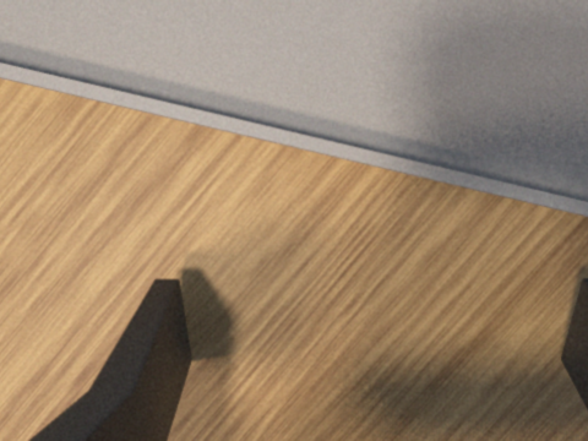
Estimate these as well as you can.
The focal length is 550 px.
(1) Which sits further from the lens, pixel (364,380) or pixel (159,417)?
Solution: Pixel (364,380)
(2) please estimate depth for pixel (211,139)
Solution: Approximately 10.9 cm
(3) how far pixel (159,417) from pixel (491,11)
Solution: Approximately 9.4 cm
